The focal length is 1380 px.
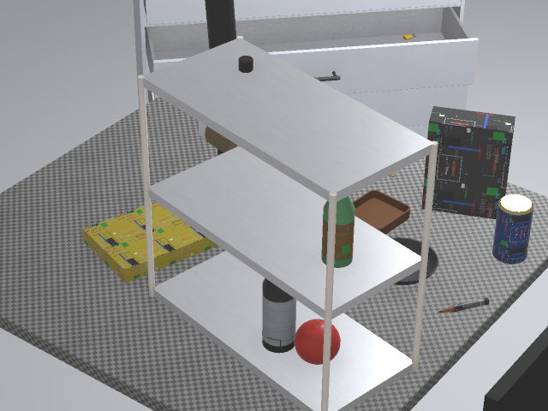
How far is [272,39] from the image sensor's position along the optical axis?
12.353 ft

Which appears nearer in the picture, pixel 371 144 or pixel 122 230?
pixel 371 144

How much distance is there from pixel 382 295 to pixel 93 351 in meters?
0.539

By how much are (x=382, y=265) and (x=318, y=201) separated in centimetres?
20.6

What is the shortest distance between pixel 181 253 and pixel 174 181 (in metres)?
0.237

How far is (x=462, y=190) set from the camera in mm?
2735

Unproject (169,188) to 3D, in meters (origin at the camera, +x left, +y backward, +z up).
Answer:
(0.183, -2.407, 0.029)

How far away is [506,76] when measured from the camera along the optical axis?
4546 millimetres

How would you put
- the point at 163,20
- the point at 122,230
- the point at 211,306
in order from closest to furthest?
the point at 211,306, the point at 122,230, the point at 163,20

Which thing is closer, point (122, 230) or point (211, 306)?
point (211, 306)

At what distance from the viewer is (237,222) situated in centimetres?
232.6

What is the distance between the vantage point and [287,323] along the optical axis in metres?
2.353

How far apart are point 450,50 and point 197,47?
0.692 m

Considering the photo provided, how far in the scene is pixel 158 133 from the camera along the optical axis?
3015 millimetres

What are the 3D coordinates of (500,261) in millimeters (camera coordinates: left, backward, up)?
(-431, -2632, -107)

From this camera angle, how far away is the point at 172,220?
2.686m

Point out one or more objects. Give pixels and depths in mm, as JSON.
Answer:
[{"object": "bottle", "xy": [277, 318], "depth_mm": 2343}, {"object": "tray", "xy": [381, 211], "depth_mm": 2770}]

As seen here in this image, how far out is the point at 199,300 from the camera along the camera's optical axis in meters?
2.503
